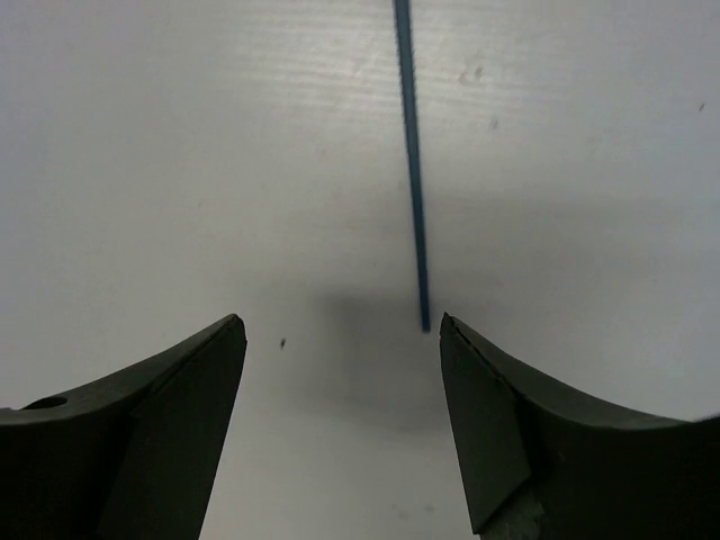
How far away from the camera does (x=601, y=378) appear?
0.21 m

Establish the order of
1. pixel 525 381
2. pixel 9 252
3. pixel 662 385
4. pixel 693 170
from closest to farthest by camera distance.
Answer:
pixel 525 381 < pixel 693 170 < pixel 662 385 < pixel 9 252

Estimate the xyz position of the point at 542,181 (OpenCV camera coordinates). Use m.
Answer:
(0.080, -0.042, 0.193)

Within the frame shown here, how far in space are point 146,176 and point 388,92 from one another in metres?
0.12

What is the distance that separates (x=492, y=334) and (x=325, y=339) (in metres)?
0.08

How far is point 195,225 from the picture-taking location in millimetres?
220

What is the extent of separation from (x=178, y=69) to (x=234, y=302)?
4.46 inches

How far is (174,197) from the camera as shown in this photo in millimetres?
217

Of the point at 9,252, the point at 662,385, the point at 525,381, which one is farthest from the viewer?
the point at 9,252

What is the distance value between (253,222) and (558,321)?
154 mm

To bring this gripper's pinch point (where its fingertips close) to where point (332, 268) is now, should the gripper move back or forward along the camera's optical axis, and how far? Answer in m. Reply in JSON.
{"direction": "forward", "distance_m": 0.067}

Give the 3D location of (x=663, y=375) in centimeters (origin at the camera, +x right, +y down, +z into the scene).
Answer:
(14.5, 4.7, 20.9)

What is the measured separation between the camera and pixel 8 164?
22.4cm

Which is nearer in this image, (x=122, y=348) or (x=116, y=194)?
(x=116, y=194)

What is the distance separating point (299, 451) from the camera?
248mm

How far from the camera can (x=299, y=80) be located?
195 millimetres

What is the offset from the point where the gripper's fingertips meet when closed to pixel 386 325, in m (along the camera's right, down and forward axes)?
(0.019, 0.008, 0.071)

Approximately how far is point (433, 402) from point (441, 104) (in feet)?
0.48

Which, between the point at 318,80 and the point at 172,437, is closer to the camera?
the point at 172,437

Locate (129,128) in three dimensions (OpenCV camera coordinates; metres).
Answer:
(-0.111, -0.071, 0.211)

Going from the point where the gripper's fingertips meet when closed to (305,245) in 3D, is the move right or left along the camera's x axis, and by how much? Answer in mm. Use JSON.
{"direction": "left", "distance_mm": 20}

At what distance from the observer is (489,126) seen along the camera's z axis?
190 millimetres

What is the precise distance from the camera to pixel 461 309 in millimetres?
213

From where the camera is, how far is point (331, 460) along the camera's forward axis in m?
0.25

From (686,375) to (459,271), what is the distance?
0.12 meters

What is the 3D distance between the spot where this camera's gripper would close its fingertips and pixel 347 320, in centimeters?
7.3

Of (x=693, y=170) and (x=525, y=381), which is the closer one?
(x=525, y=381)
